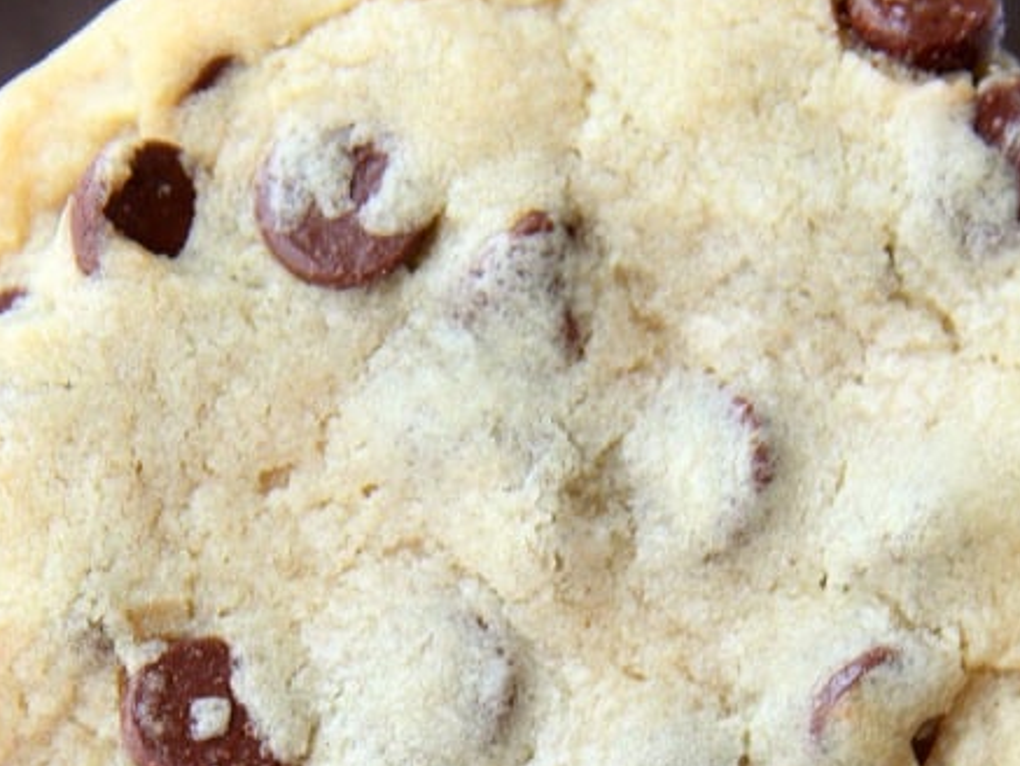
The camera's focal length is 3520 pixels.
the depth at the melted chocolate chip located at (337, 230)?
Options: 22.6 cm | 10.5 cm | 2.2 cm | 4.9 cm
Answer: 22.6 cm
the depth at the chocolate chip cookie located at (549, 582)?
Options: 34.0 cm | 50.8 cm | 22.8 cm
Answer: 22.8 cm
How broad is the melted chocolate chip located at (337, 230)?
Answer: 1.1 cm
